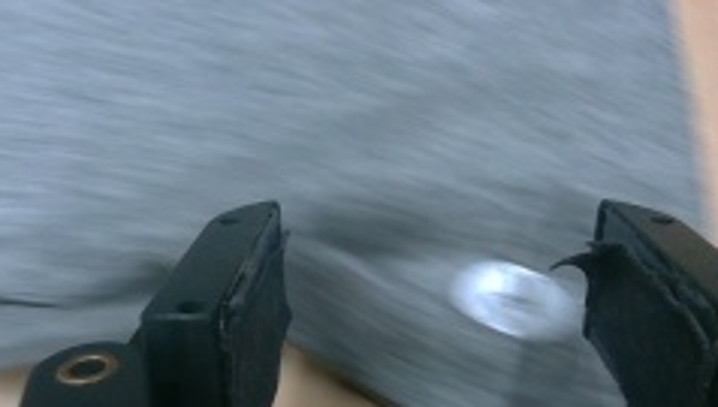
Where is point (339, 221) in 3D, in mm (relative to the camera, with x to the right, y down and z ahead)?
(-4, 4, 146)

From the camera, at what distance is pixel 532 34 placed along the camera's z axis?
180 mm

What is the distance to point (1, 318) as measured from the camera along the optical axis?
14.0 centimetres

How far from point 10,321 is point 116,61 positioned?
0.215ft

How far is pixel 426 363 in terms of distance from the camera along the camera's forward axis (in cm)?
13.3

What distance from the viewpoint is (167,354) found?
7.4 centimetres

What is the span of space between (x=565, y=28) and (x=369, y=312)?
100mm

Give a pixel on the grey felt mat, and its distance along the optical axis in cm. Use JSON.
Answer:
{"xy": [203, 97], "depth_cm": 16.2}

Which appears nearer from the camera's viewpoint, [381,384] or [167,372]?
[167,372]

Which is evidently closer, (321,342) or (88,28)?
(321,342)

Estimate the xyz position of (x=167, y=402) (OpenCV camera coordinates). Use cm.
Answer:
(-2.2, 2.3, 7.4)

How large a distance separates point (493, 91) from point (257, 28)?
0.202 feet

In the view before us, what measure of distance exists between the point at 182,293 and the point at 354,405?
0.073 meters

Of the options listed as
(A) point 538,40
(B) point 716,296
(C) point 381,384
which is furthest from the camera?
(A) point 538,40

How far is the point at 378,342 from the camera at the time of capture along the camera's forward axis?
0.136 meters

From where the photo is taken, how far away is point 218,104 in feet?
0.528

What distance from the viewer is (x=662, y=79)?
180mm

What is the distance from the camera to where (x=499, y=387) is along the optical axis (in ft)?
0.429
